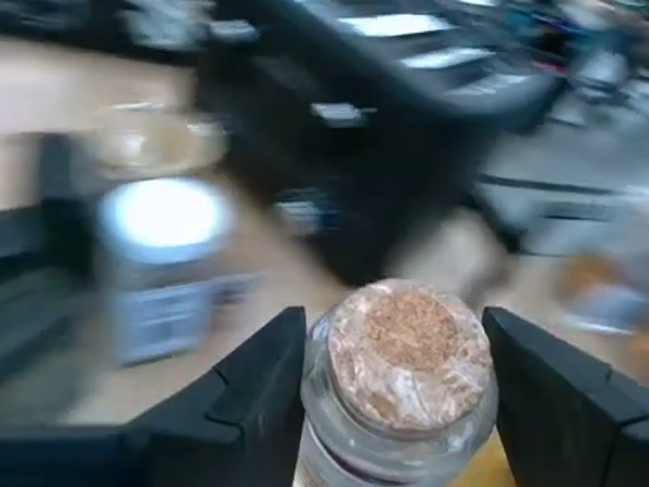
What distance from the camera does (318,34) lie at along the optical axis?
0.309 metres

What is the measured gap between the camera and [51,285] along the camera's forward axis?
215 mm

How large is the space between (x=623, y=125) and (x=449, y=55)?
12.207 feet

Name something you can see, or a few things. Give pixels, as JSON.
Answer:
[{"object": "small glass jar", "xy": [401, 383]}]

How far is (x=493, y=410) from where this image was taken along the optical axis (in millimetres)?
84

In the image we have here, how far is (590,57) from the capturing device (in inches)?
115.96

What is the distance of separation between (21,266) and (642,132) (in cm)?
413.0

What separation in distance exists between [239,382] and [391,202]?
27.2cm

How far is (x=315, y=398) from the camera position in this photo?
0.275ft

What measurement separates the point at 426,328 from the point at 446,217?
1.178ft

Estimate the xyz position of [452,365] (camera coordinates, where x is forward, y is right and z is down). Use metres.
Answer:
(0.081, 0.022, 0.021)

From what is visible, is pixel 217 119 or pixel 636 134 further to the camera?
pixel 636 134

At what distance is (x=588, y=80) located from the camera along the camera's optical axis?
311.2 cm

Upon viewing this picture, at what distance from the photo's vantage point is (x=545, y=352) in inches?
3.02

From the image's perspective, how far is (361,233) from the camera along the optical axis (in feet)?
1.149

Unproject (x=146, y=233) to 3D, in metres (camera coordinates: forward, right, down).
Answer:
(0.215, -0.077, -0.004)

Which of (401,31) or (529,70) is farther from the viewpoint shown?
(529,70)

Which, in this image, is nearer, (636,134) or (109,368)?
(109,368)
